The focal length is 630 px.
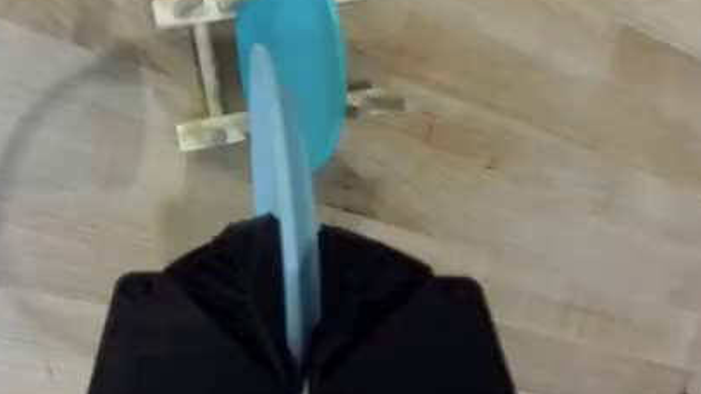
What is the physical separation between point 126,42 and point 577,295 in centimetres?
36.3

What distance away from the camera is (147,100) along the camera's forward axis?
345 mm

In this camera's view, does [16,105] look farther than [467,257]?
No

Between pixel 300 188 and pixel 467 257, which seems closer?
pixel 300 188

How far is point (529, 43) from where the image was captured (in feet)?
1.426

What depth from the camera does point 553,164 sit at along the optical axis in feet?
1.502

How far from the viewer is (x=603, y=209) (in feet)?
1.581

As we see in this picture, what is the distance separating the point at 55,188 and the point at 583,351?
15.49 inches

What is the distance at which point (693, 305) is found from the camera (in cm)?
53.2

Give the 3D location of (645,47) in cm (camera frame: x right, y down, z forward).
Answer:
(21.0, -10.8, 47.2)

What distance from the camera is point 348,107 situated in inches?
14.82

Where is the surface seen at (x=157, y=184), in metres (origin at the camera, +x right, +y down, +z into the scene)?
(-0.111, -0.007, 0.355)

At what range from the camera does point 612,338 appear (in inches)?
19.90

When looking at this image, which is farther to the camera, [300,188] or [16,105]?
[16,105]

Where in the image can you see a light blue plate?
[285, 227]

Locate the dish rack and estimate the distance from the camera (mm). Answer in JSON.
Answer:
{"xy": [207, 73], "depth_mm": 346}

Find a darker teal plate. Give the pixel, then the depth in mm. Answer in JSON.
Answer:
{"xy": [305, 31], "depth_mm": 281}

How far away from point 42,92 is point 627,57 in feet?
1.284

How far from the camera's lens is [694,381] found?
547mm

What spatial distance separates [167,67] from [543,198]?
0.273 metres
